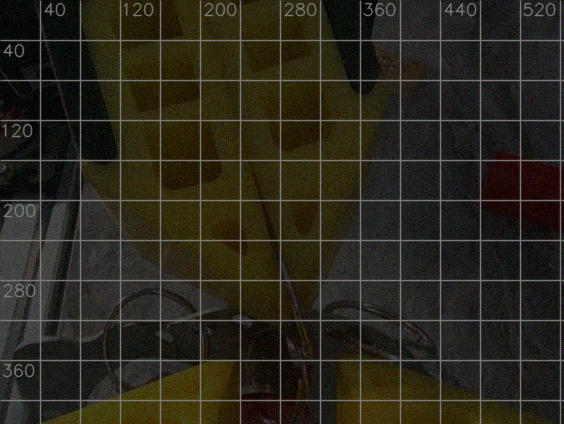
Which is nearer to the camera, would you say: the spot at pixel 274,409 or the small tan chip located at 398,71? spot at pixel 274,409
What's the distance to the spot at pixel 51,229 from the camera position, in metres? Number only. 0.341
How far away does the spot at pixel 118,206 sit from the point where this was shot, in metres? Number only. 0.081
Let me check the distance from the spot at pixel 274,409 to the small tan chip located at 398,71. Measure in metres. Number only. 0.346
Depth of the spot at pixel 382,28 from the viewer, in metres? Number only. 0.468
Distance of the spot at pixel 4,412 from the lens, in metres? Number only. 0.277
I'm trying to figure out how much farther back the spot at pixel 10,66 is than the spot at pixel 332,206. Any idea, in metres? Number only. 0.043
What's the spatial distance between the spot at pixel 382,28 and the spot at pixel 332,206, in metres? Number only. 0.428
